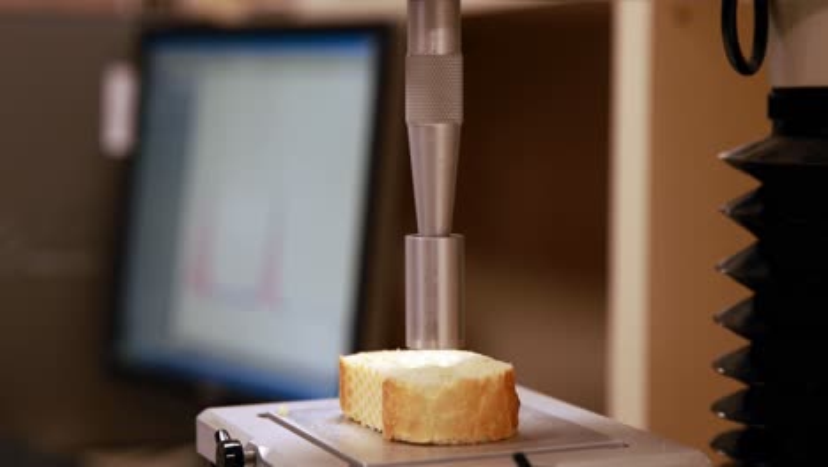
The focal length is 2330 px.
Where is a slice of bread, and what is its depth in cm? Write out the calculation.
Position in the image: (430, 395)
Opposite edges: (340, 386), (519, 405)
Size in pixels = sqrt((519 - 340)^2 + (405 - 386)^2) = 180 px
Physical size: about 10.1 cm
Distance from the camera = focal length * physical size / size in pixels = 2330 * 10.1 / 180 = 130.7 cm
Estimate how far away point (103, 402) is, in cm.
230.0
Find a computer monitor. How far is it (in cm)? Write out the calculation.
Position in the image: (252, 207)
Opposite edges: (223, 384), (276, 30)
Size in pixels = sqrt((276 - 223)^2 + (384 - 30)^2) = 358 px
Physical size: about 32.6 cm
Distance from the camera = focal length * physical size / size in pixels = 2330 * 32.6 / 358 = 212.2 cm
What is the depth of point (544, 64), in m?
2.102
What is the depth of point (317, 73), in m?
2.065
